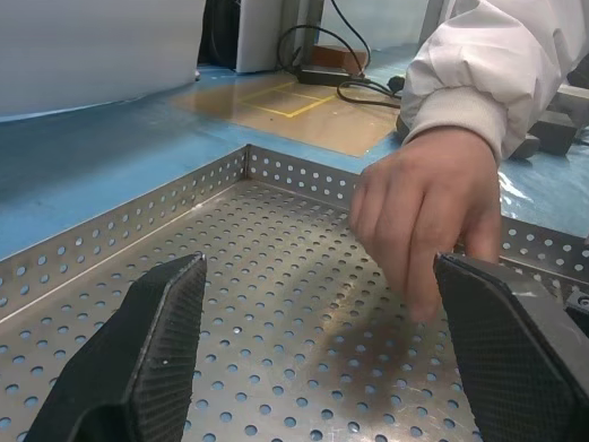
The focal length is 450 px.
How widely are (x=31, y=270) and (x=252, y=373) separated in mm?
153

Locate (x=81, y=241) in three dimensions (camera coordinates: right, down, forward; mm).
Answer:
(-148, 14, 300)

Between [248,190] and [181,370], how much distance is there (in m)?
0.389

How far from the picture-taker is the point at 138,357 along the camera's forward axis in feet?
0.209

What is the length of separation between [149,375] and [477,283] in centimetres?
6.2

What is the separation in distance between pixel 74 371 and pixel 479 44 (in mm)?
361

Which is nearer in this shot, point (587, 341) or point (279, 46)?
point (587, 341)

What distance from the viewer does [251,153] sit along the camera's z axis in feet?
1.581

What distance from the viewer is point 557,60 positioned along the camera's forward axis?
0.365 m

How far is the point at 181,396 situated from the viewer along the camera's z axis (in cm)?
7.9

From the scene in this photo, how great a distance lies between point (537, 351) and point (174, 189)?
350 millimetres

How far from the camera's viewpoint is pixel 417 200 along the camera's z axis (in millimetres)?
268

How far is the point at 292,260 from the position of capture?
1.162 feet

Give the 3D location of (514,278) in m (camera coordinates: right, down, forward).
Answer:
(0.041, 0.011, 0.083)

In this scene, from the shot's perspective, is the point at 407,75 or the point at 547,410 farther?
the point at 407,75

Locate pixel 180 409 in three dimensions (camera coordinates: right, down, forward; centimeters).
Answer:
(-2.1, 3.4, 7.8)

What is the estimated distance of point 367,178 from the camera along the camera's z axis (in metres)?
0.305

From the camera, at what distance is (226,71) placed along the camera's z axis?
100.5 cm

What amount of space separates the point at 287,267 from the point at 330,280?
3.5 cm

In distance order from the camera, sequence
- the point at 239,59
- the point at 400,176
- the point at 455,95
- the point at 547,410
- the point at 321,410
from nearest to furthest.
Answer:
the point at 547,410
the point at 321,410
the point at 400,176
the point at 455,95
the point at 239,59

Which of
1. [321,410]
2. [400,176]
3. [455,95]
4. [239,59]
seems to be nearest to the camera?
[321,410]

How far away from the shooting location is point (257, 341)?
0.265 metres
